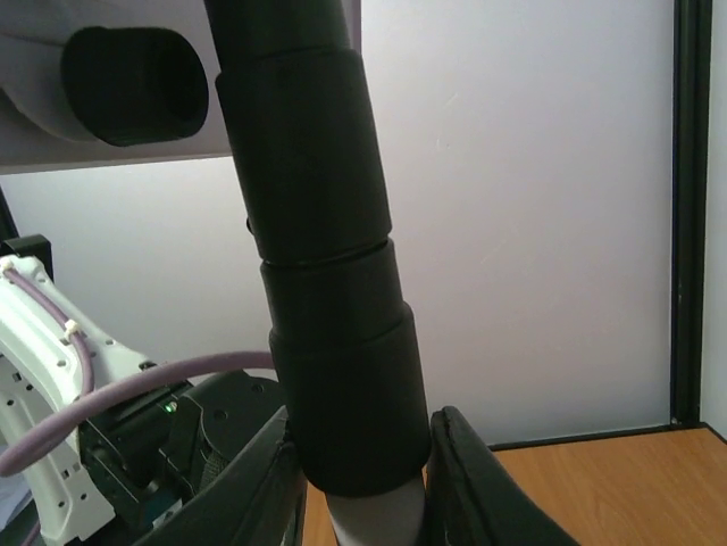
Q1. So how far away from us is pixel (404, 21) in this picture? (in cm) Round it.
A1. 59

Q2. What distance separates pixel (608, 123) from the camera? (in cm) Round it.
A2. 61

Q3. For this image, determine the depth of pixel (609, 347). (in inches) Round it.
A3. 28

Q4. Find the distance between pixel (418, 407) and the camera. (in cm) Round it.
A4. 8

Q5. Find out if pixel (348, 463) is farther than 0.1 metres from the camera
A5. no

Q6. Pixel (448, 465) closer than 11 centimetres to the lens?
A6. yes

